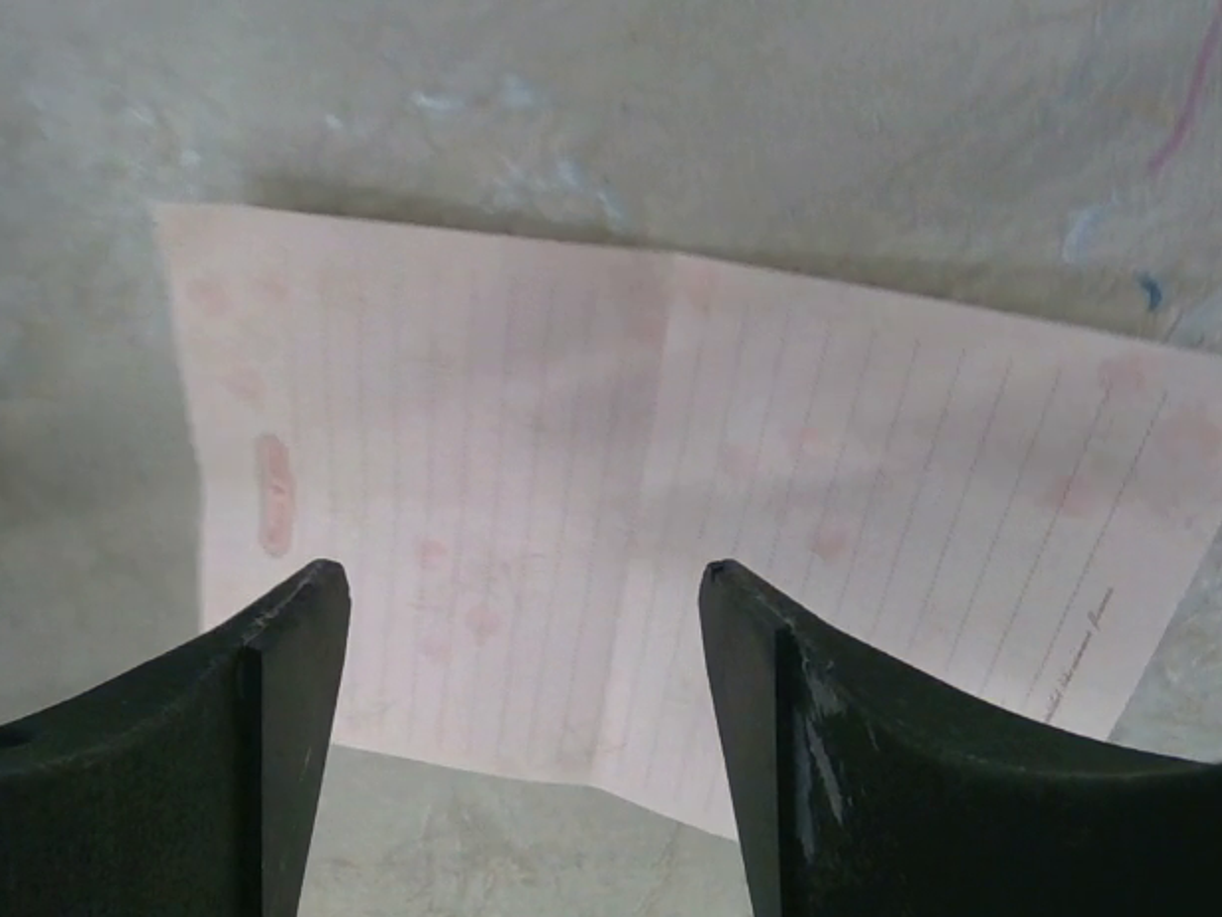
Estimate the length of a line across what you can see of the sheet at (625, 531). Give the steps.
True size ≈ 22.7 cm
Opposite edges: (197, 454), (1162, 628)
Size in pixels = √((1162 − 197)² + (628 − 454)²) = 981 px
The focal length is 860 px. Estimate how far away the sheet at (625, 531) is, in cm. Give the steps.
Depth = focal length × true size ÷ size in pixels = 860 × 22.7 ÷ 981 = 19.9 cm
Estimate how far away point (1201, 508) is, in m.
0.170
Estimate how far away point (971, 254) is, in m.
0.164
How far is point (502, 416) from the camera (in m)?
0.198
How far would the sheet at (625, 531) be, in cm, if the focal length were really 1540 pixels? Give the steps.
Depth = focal length × true size ÷ size in pixels = 1540 × 22.7 ÷ 981 = 35.6 cm
